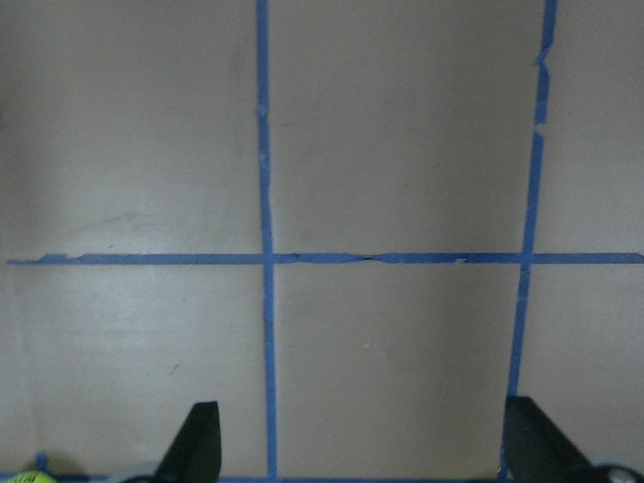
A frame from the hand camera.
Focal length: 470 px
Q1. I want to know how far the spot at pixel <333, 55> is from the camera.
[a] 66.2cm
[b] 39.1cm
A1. [b]

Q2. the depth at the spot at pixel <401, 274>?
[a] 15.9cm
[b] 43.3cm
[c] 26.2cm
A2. [b]

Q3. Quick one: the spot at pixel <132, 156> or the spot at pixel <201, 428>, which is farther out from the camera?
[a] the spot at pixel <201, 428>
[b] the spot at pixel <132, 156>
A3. [b]

